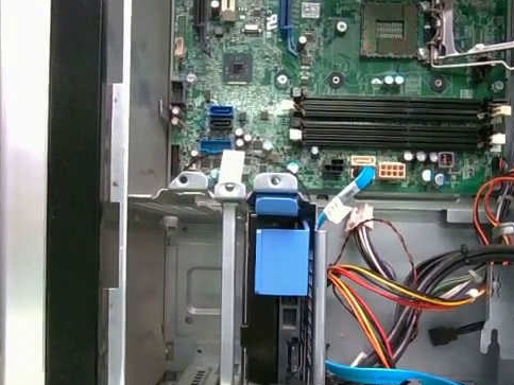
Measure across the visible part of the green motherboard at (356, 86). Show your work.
Actual size ≈ 23.8 cm
Edge pixels: (172, 84), (504, 89)
Apparent size = √((504 − 172)² + (89 − 84)²) = 332 px
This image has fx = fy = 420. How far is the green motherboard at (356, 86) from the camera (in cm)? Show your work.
Distance from the camera = focal length × actual size / apparent size = 420 × 23.8 / 332 = 30.1 cm
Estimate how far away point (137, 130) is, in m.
0.243
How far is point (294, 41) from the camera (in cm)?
30.3
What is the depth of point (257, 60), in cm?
30.4
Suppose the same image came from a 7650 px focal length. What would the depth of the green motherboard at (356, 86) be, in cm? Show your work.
Distance from the camera = focal length × actual size / apparent size = 7650 × 23.8 / 332 = 548.4 cm
